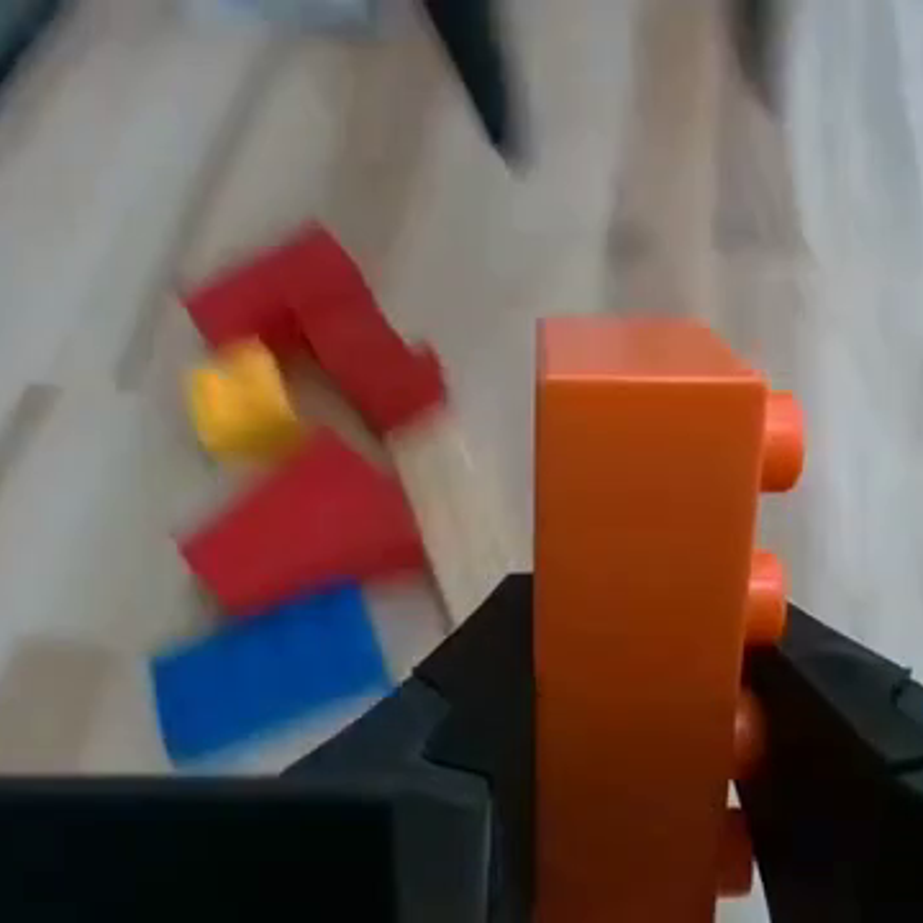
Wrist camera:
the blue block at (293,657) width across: 3.4 centimeters
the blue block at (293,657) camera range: 24.3 centimeters
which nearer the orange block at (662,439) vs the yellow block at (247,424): The orange block
